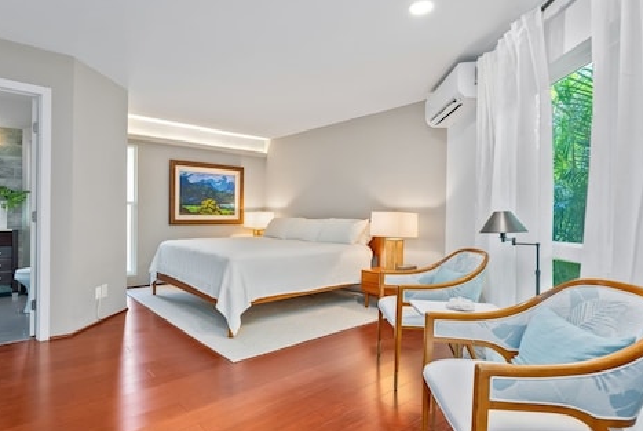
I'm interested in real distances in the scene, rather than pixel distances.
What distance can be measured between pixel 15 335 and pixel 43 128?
6.17 feet

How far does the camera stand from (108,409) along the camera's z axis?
194 cm

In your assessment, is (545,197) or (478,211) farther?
(478,211)

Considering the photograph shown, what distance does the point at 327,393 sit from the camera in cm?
227

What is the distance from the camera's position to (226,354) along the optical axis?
2784mm

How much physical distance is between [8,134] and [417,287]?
5800 mm

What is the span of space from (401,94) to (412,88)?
8.2 inches

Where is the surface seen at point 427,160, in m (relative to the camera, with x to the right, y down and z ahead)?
(1.29, -0.68, 4.40)

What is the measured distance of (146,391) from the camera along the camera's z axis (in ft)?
7.09

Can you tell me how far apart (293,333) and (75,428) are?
6.20 feet

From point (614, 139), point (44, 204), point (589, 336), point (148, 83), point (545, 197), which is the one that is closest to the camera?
point (589, 336)

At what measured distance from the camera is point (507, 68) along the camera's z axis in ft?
8.77

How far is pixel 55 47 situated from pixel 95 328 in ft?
8.39

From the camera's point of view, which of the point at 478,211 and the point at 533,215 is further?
the point at 478,211

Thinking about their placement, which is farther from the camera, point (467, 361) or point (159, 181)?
point (159, 181)

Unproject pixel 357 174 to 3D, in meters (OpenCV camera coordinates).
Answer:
(0.51, -0.62, 5.23)

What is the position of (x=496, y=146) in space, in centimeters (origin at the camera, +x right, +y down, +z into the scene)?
(134, -54, 280)

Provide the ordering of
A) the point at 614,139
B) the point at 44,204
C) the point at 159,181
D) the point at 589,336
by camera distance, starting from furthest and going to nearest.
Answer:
the point at 159,181 → the point at 44,204 → the point at 614,139 → the point at 589,336

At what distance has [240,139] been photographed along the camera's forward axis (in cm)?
639

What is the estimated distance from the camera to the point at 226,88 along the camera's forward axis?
3865mm

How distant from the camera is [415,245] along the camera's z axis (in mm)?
4533

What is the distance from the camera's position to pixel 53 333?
292 cm

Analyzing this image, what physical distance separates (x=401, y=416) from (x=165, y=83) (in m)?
3.72
